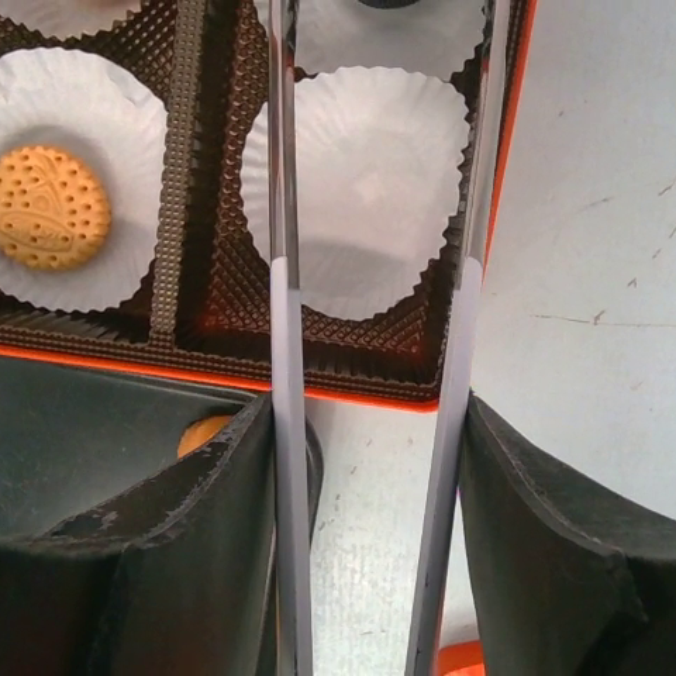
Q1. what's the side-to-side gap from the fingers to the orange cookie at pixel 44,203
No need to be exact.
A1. left: 5 inches

